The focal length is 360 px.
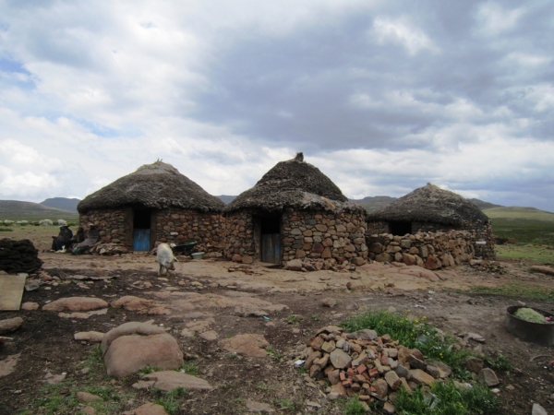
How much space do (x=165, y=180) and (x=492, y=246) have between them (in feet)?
57.5

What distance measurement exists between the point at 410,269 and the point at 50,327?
380 inches

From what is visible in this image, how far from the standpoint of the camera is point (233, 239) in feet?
45.8

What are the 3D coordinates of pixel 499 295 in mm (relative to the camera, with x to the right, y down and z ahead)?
(4871, 1926, 7820)

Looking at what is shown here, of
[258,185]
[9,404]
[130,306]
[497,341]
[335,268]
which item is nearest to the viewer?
[9,404]

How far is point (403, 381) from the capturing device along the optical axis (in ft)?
12.7

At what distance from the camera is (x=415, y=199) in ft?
66.1

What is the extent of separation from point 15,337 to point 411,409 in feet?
16.1

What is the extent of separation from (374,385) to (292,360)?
1.12 metres

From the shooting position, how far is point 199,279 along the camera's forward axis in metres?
9.22

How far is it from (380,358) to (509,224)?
241 ft

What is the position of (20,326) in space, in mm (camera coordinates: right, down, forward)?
(-3492, 1617, 4879)

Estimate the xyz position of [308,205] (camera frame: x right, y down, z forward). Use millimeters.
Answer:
(1096, -79, 12312)

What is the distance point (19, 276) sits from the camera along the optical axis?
6.50 m

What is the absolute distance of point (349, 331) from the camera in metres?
5.06

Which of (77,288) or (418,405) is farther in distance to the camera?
(77,288)

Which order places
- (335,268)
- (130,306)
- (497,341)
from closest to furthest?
(497,341) < (130,306) < (335,268)

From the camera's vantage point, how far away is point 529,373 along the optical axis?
14.4 ft

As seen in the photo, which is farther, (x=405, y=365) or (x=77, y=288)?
(x=77, y=288)

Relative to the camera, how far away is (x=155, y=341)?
4.43m

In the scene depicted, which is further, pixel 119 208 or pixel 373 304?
pixel 119 208

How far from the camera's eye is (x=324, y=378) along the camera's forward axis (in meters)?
4.18

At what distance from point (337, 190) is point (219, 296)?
8396mm
